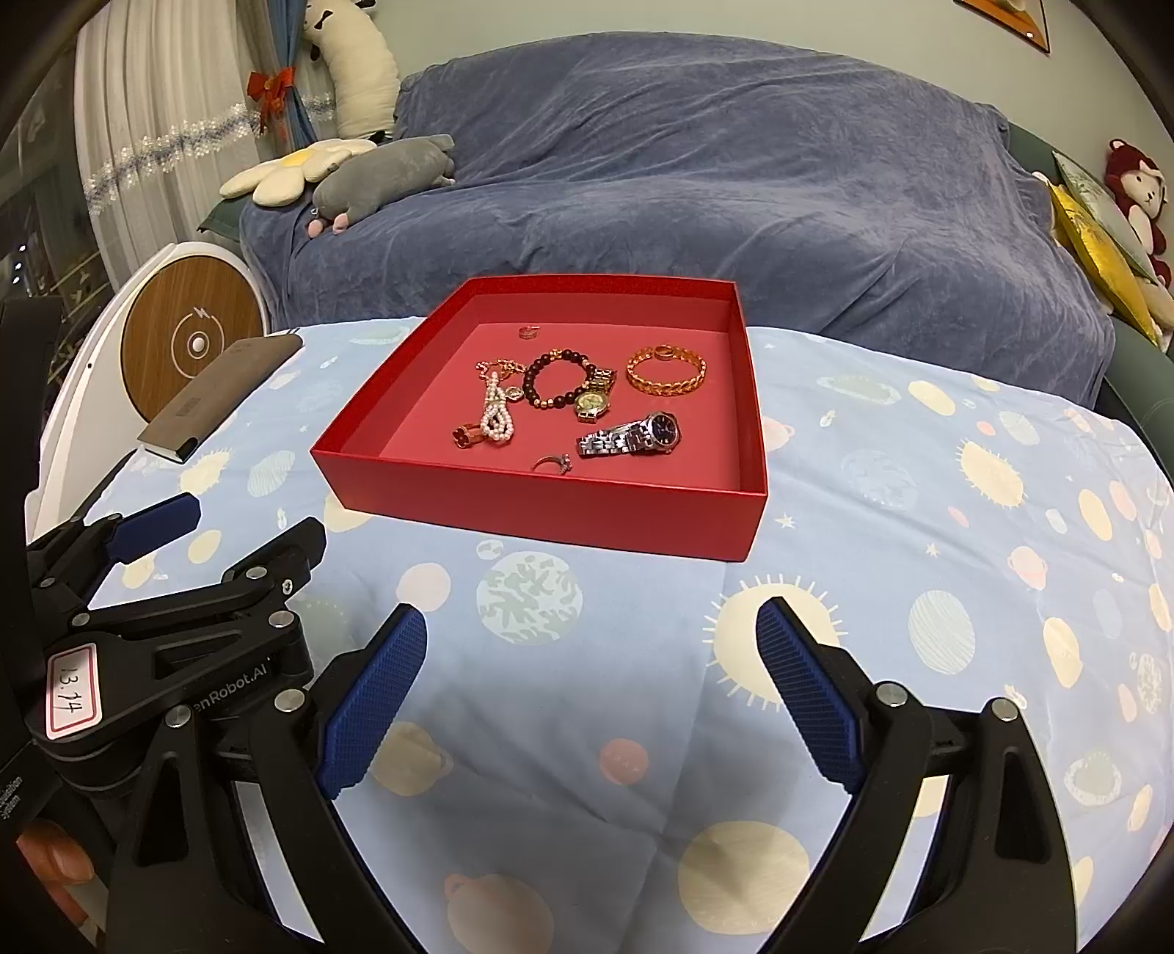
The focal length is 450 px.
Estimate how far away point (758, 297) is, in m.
0.703
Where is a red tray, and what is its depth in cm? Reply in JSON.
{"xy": [544, 516], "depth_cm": 21.6}
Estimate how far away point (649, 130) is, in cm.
87.5
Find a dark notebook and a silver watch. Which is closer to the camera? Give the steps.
Dark notebook: at (213, 388), depth ≈ 37.5 cm
Silver watch: at (632, 436), depth ≈ 26.6 cm
Depths: 26.6 < 37.5
Answer: silver watch
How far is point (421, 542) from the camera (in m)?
0.236
